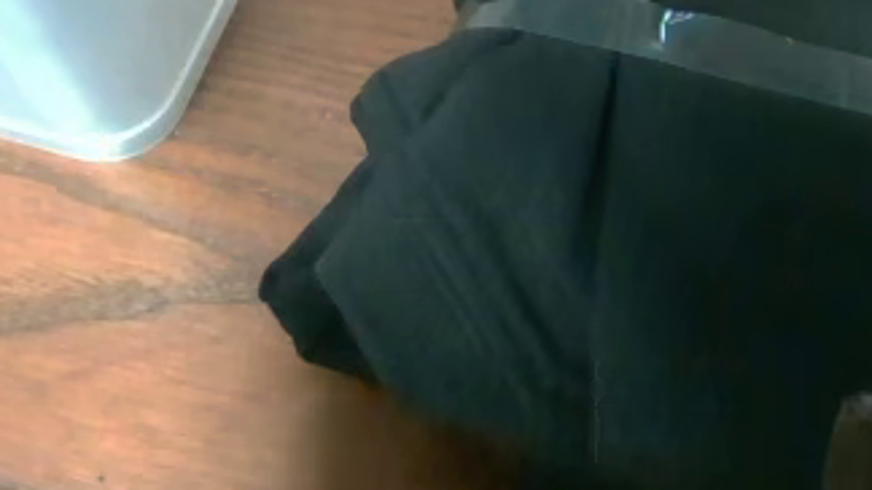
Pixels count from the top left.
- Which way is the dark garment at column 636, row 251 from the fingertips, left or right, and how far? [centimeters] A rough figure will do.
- 4 centimeters to the right
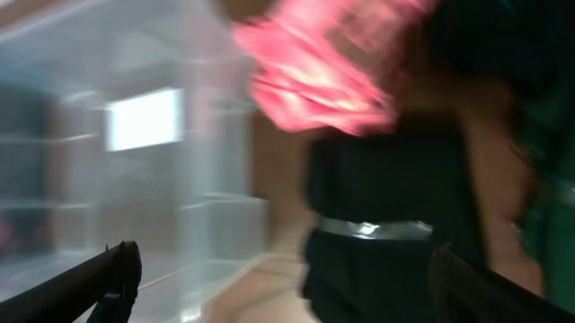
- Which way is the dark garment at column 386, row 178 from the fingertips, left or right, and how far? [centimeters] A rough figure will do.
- 8 centimeters to the right
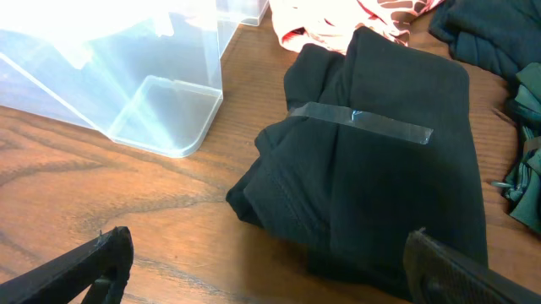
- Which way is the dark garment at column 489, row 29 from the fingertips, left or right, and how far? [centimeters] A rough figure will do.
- 19 centimeters to the right
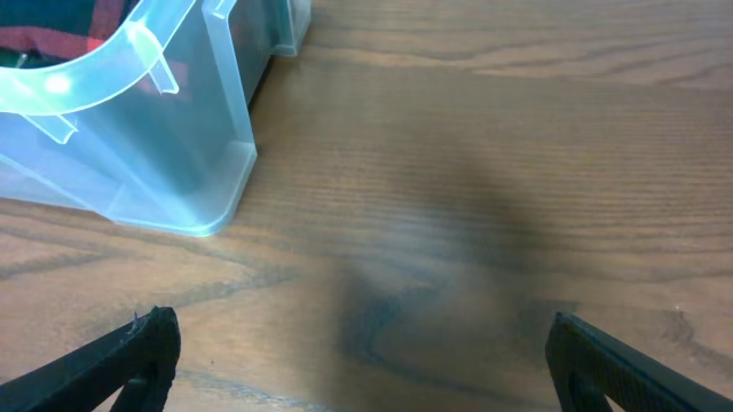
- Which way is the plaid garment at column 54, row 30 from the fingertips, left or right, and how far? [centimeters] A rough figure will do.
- 16 centimeters to the left
